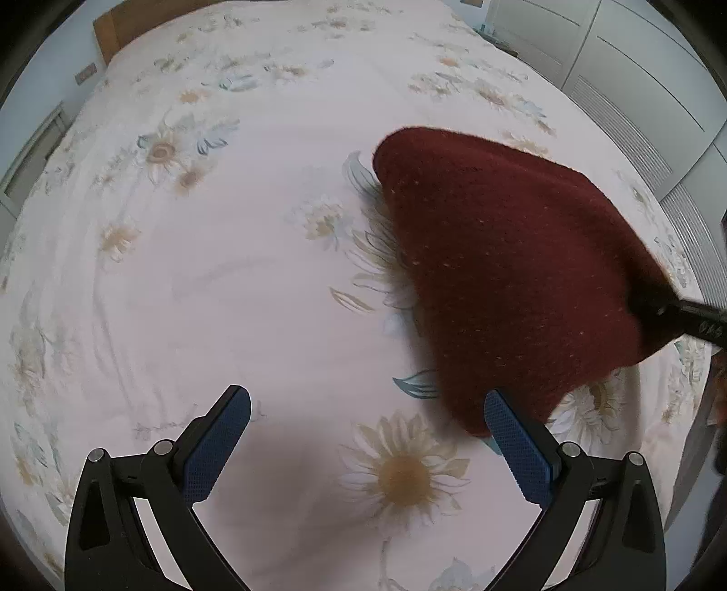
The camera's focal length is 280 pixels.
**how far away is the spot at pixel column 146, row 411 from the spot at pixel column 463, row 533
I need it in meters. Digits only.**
0.28

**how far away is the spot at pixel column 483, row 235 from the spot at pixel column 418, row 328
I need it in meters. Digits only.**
0.09

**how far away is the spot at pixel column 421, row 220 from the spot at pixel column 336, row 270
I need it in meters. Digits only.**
0.08

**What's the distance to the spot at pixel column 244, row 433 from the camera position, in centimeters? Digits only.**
17

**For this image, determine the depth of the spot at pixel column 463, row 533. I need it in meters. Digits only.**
0.16

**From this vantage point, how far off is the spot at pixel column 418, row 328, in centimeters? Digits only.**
21

